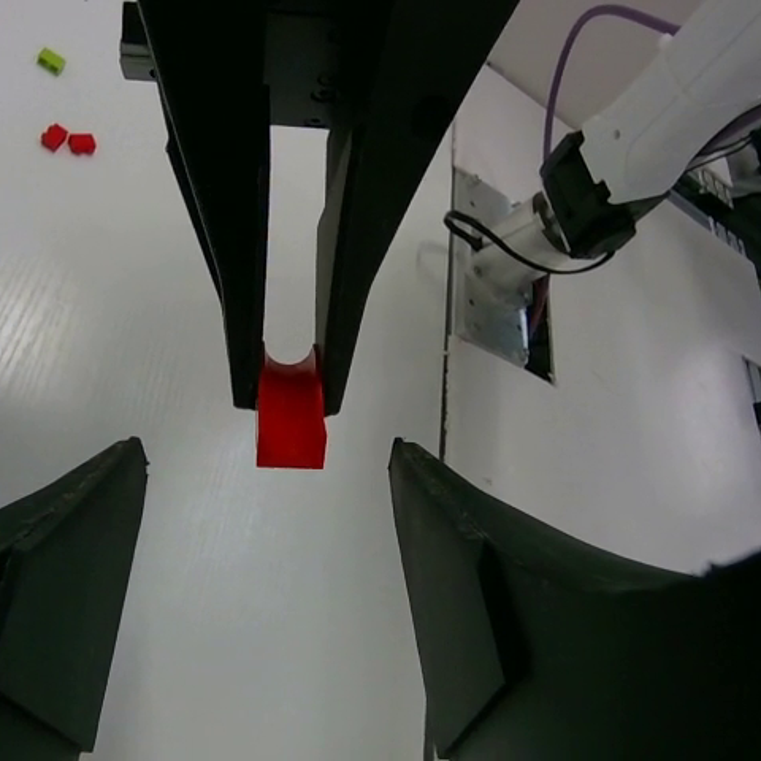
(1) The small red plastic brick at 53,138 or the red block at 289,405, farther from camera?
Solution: The small red plastic brick.
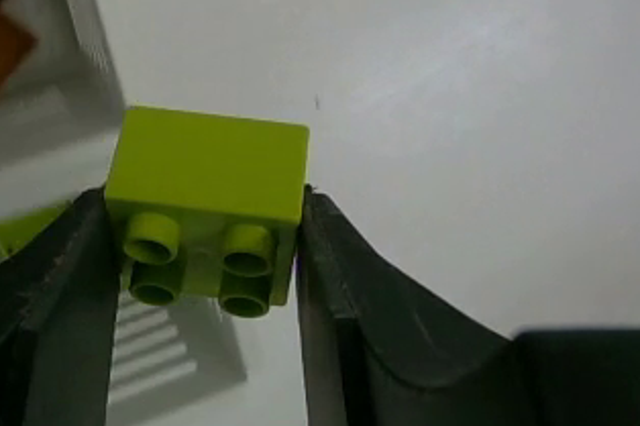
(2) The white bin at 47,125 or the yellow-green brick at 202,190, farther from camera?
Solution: The white bin.
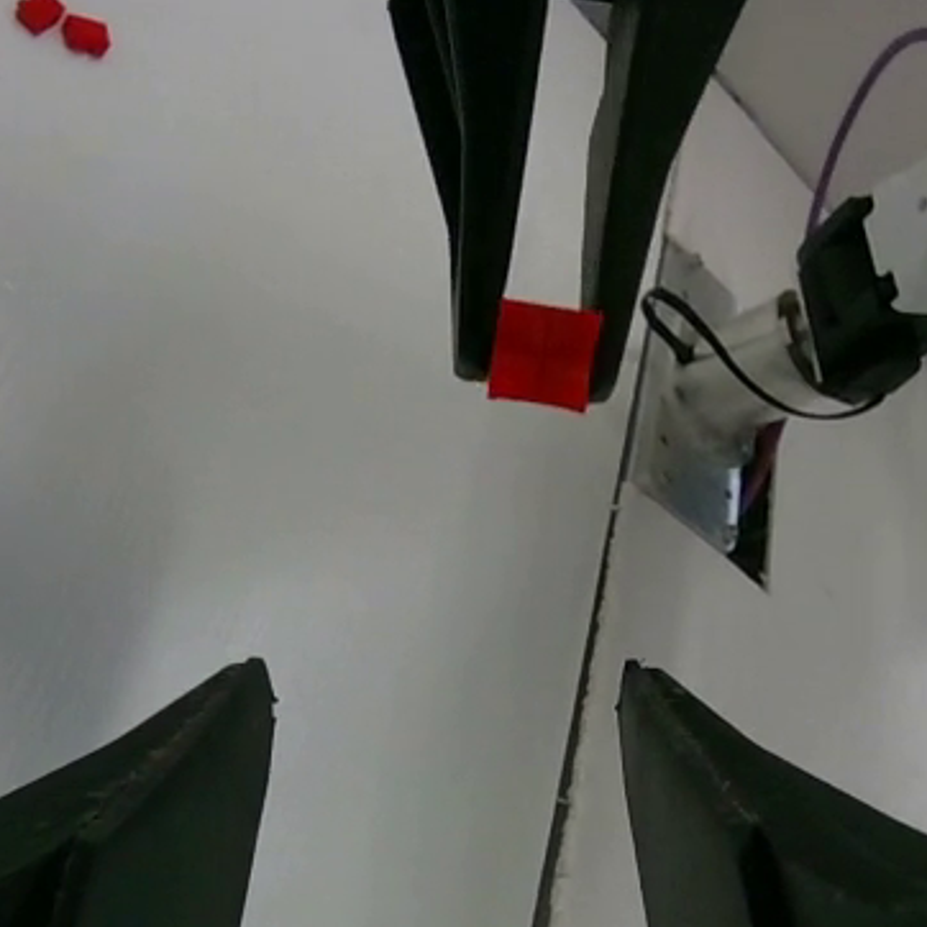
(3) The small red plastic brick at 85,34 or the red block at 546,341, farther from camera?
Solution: The small red plastic brick.
